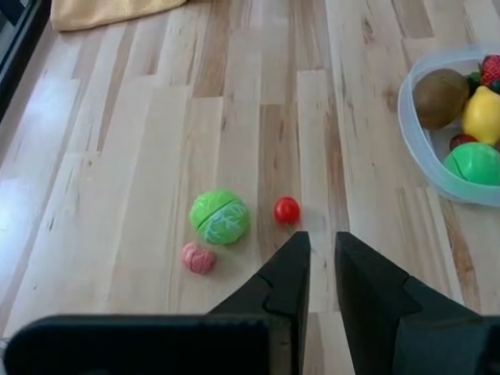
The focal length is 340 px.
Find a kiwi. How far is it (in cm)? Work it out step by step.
Pixel: (440, 95)
Edge pixels: (441, 69), (441, 128)
Size in the image = 128 − 69 = 59 px
Real size ≈ 5.8 cm
Distance from the camera = focal length × real size ÷ size in the image = 340 × 5.8 ÷ 59 = 33.4 cm
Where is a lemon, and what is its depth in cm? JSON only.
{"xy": [488, 116], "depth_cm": 30.5}
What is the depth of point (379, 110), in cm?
36.3
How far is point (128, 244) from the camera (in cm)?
31.3
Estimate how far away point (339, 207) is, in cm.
31.5
